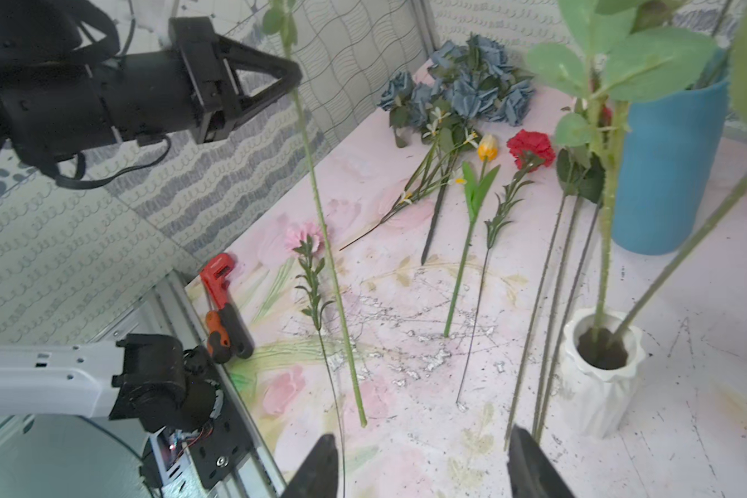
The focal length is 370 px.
Is the target, the white vase at column 602, row 375, left or right of where the fingers are?
Right
Along the line the hand is pointing, how far ahead of the fingertips does the white vase at column 602, row 375 lie? I need it in cm.
12.4 cm
